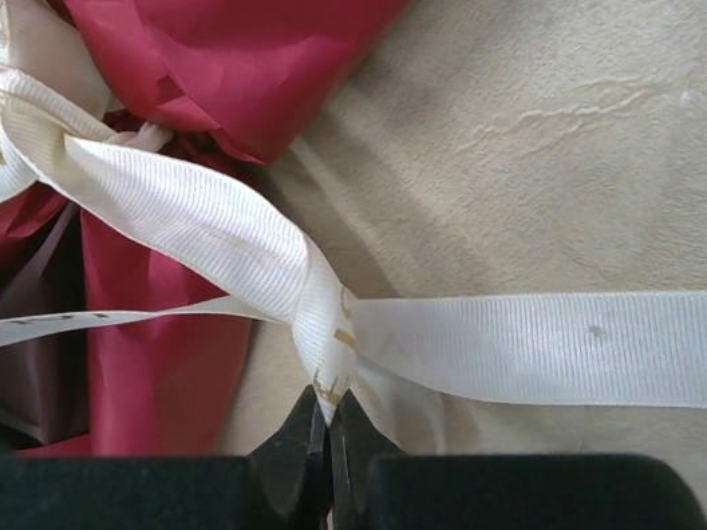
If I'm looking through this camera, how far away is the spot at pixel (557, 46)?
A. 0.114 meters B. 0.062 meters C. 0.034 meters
A. 0.114 meters
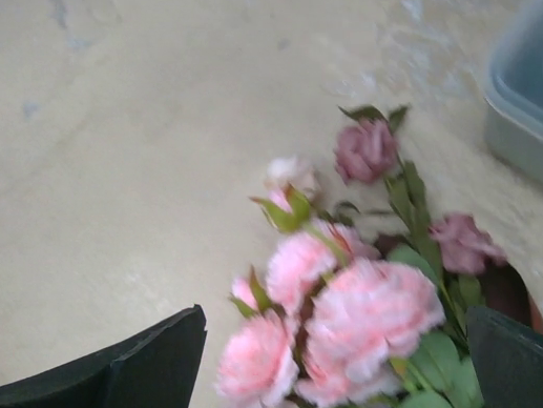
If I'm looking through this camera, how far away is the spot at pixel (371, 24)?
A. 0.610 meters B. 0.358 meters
B. 0.358 meters
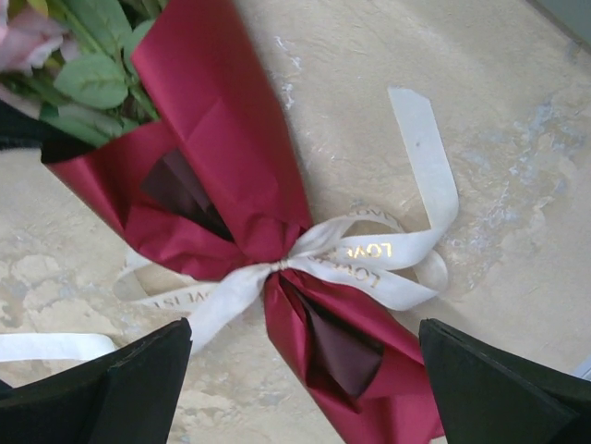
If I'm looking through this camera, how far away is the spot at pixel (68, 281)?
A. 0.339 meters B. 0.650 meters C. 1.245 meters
A. 0.339 meters
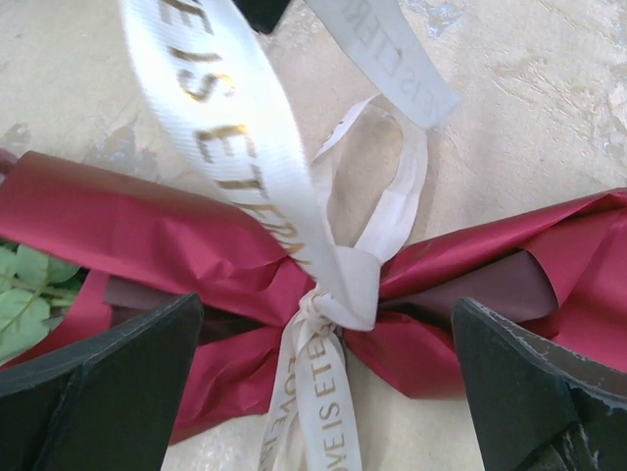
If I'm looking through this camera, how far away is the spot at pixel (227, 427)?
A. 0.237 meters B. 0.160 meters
A. 0.237 meters
